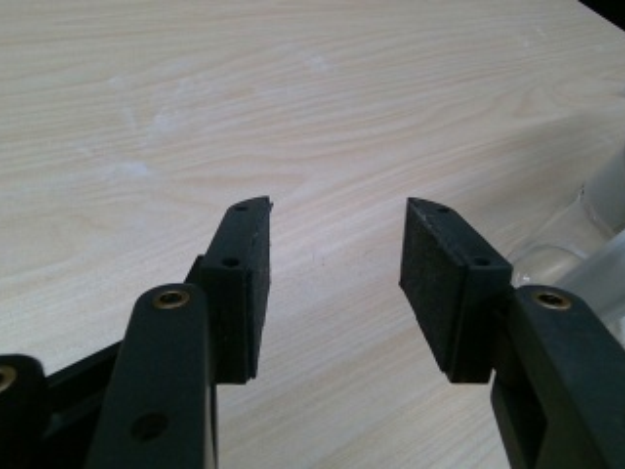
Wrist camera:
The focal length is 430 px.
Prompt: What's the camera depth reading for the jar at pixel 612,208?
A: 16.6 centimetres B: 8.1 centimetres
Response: A

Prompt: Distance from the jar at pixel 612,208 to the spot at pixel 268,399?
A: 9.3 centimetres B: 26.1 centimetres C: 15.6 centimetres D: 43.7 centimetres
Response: C

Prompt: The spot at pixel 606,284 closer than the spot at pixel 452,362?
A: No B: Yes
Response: A

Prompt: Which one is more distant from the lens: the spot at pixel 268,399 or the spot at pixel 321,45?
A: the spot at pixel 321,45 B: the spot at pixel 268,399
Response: A

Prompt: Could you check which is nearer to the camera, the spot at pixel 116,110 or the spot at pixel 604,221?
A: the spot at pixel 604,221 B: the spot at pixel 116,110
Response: A

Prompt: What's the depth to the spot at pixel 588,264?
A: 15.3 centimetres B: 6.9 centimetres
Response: A

